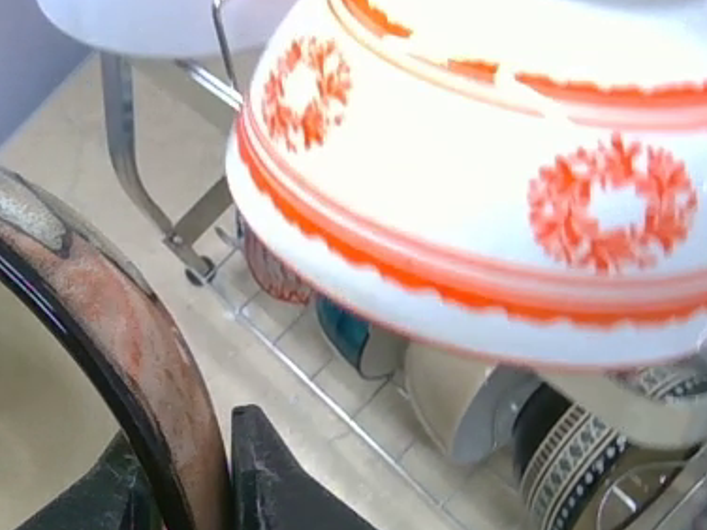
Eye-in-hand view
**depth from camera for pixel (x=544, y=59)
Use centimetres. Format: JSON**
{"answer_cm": 13.7}

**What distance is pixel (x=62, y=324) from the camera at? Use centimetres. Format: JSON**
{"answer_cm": 9.3}

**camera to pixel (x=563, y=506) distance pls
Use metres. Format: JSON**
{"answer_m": 0.387}

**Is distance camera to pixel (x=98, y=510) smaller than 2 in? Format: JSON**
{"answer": false}

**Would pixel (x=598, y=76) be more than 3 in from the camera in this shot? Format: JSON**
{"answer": true}

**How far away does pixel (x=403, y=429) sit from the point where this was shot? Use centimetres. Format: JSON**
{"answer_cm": 54.8}

